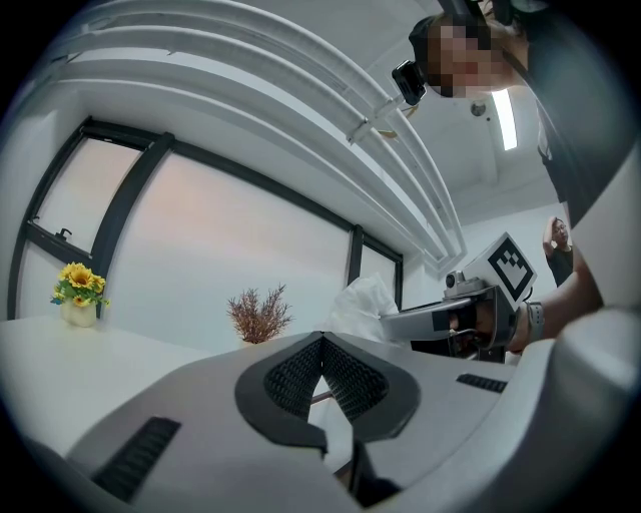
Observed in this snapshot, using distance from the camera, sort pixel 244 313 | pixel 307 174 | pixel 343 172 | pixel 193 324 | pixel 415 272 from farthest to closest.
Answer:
pixel 415 272 → pixel 343 172 → pixel 307 174 → pixel 193 324 → pixel 244 313

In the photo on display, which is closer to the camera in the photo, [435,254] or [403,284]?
[403,284]

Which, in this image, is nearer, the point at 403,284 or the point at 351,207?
the point at 351,207

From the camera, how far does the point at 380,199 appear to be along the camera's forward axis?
1.330m

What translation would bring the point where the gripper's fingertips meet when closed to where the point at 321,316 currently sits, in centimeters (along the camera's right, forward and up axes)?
(-1.3, 103.3, -40.6)

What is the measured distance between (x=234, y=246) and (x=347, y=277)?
94.7 centimetres

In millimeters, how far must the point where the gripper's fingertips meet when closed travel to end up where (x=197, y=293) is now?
934

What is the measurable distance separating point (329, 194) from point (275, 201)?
40.7 cm

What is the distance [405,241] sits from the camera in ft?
5.248

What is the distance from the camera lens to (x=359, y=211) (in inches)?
49.21

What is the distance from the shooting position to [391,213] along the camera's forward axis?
56.48 inches

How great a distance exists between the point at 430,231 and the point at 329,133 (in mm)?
1757

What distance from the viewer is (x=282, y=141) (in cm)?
77.3

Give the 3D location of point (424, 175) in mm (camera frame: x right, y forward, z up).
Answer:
(1797, 2163, 1440)

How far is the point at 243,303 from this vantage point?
44.7 centimetres

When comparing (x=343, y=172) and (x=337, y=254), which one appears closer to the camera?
(x=343, y=172)

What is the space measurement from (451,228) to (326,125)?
2.779m

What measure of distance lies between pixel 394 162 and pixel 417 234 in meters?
1.207

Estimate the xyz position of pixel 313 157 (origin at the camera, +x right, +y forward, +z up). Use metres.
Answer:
(-0.050, 0.894, 0.664)

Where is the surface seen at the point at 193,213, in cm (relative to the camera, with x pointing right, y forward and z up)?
(-77.6, 73.9, 26.7)

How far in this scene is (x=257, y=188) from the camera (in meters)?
1.002

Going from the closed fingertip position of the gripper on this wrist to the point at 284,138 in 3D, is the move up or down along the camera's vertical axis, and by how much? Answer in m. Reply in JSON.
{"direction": "up", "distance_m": 0.795}

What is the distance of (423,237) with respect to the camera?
183.7 cm

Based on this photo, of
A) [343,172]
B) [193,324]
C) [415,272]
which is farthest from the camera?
[415,272]

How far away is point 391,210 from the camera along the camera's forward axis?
4.721 feet

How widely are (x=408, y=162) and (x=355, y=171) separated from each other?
4.612 ft

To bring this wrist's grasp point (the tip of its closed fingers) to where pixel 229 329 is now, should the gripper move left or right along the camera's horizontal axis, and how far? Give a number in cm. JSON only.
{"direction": "left", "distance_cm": 55.1}
